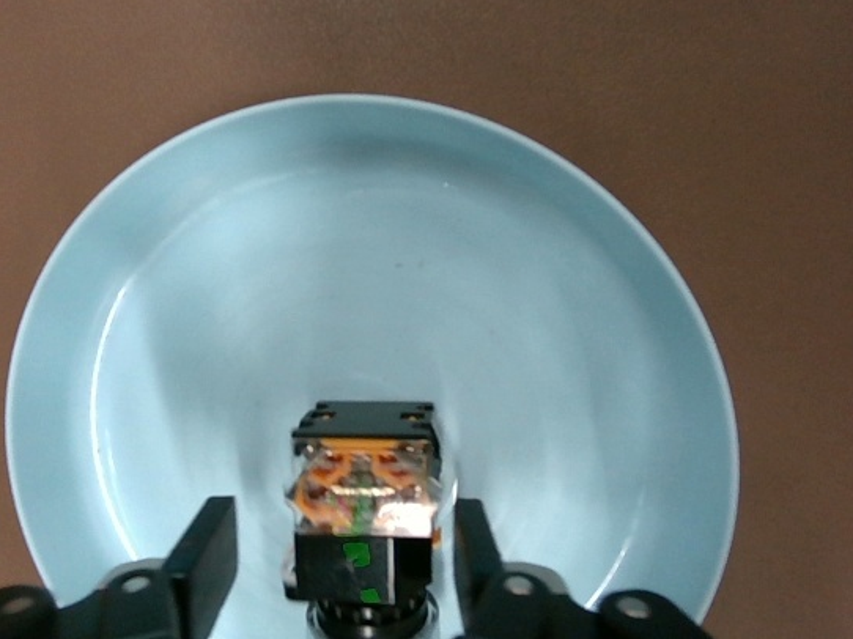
Query: Where's the light blue plate located at (345, 235) relative to you, gripper frame, all three ways, in cm?
Result: right by 0 cm, then up by 8 cm, then forward by 0 cm
Query: Distance between end-effector fingertips and the orange switch located at (365, 490), in cm?
Result: about 3 cm
